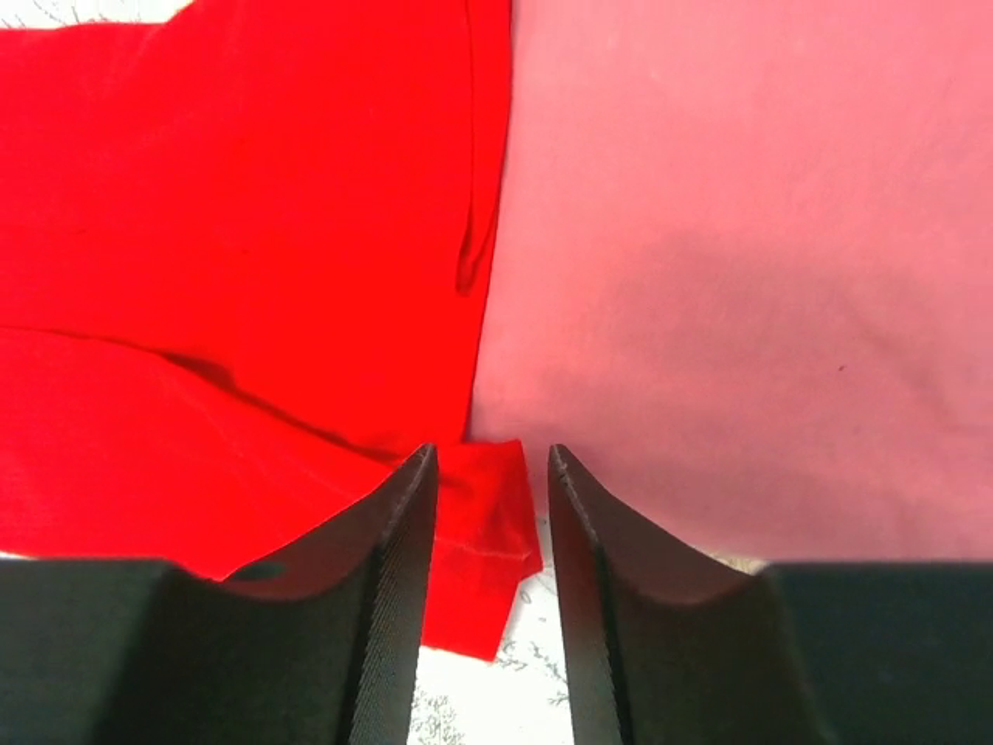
Only counting the approach direction, the red cloth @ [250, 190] is forward of the fingertip plane by 12.1 cm.
The lateral move that lines the hand up with the red cloth is 9.3 cm to the left.
